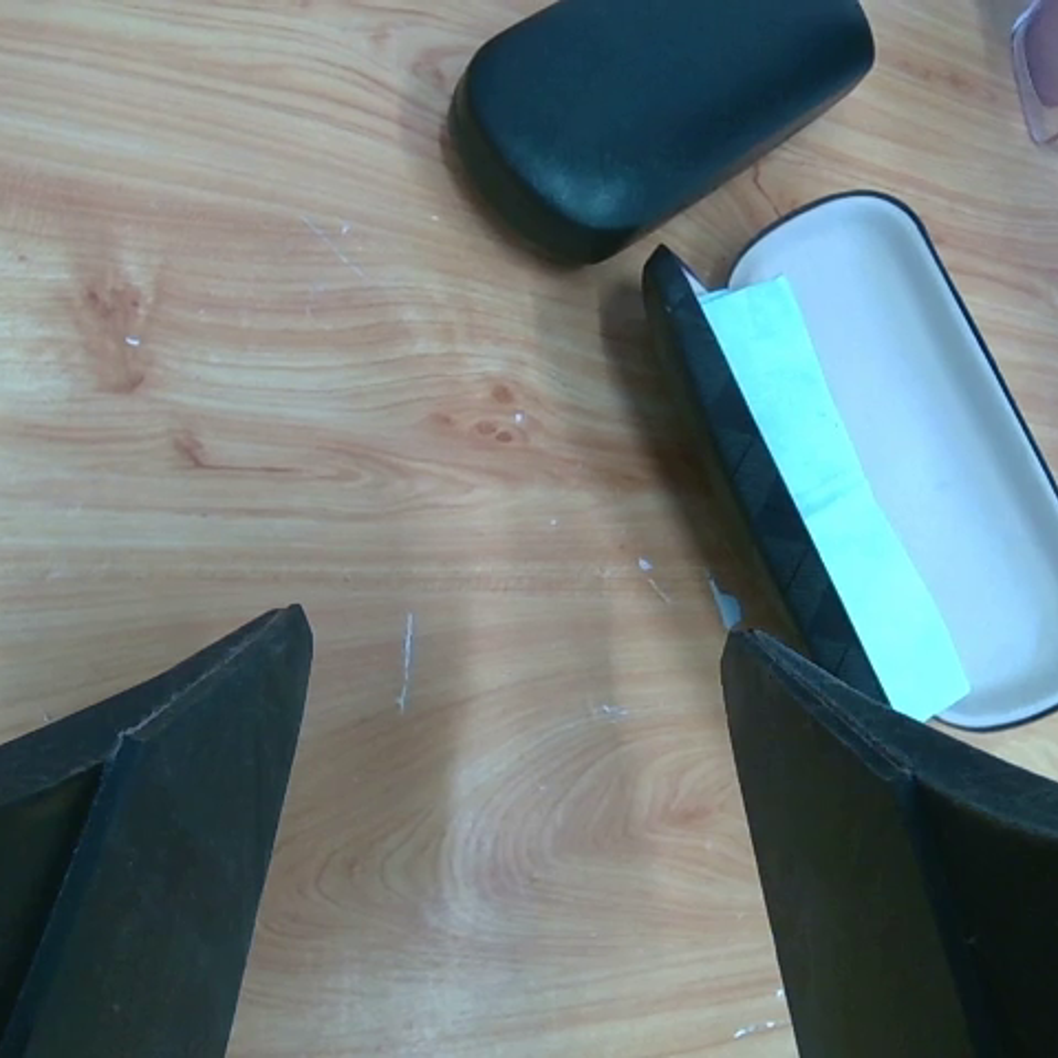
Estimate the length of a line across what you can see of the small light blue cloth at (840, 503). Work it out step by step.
Physical span ≈ 13.2 cm
Edge pixels: (743, 290), (937, 713)
Apparent span = √((937 - 743)² + (713 - 290)²) = 465 px
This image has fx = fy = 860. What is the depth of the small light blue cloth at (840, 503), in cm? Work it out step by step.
Depth = focal length × physical span / apparent span = 860 × 13.2 / 465 = 24.4 cm
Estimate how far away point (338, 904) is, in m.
0.179
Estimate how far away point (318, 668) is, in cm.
18.8
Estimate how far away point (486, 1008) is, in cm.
18.8
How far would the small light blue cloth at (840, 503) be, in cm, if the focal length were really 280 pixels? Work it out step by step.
Depth = focal length × physical span / apparent span = 280 × 13.2 / 465 = 7.9 cm
